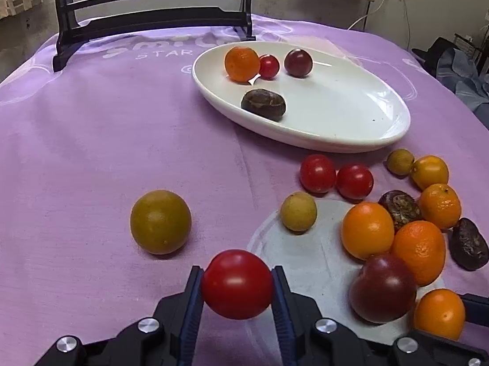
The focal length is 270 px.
The gripper is over the orange fruit at (366,226) and must go to the red tomato at (236,283). Which way across the image should it move, right or left? -> Left
Towing the red tomato at (236,283) and the orange fruit at (366,226) away from the lens together, is the red tomato at (236,283) the trailing one? -> Yes
Is it true that the orange fruit at (366,226) is closer to the camera than the red tomato at (236,283)? -> No
If you stood in front of the camera looking at it, would the orange fruit at (366,226) be on your right? -> No
In a coordinate system for this image where y increases upward, would the red tomato at (236,283) get a lower y value than the orange fruit at (366,226)? -> Yes
